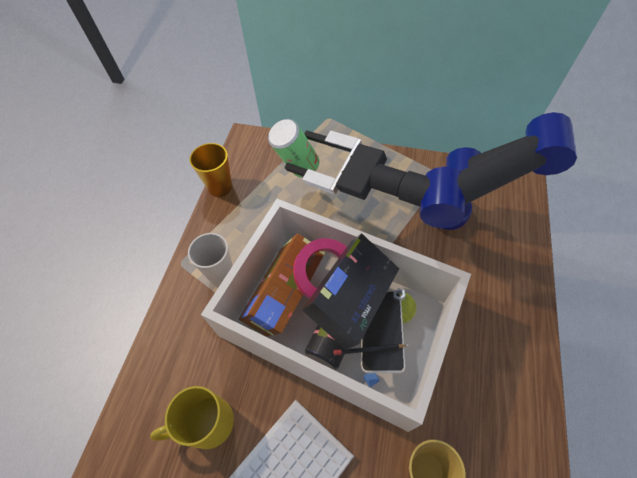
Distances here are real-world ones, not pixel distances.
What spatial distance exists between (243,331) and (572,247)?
140.0 cm

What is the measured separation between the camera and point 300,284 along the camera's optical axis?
2.247ft

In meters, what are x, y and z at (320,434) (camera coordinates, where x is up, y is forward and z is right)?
(-0.322, 0.657, 0.003)

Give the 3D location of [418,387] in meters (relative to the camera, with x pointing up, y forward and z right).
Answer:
(-0.243, 0.652, 0.163)

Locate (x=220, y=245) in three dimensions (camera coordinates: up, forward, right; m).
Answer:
(-0.013, 0.770, -0.188)

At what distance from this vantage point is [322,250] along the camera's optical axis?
725 millimetres

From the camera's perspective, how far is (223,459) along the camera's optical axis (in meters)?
0.66

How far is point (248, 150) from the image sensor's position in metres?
1.00

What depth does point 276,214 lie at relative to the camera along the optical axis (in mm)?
766

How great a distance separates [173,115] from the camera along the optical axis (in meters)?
1.95

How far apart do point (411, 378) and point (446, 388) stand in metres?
0.06

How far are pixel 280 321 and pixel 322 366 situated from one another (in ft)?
0.37

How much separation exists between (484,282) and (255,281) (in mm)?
460

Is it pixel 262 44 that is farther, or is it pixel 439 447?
pixel 262 44

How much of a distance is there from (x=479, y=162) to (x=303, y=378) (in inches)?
18.90

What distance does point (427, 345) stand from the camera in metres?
0.74

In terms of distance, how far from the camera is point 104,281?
4.933 feet

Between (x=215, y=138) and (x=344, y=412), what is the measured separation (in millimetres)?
1501

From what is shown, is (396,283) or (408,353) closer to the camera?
(408,353)

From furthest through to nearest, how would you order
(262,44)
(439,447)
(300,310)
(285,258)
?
(262,44), (300,310), (285,258), (439,447)

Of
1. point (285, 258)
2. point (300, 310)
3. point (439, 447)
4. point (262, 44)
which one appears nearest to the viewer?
point (439, 447)

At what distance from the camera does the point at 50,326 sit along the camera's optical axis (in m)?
1.42
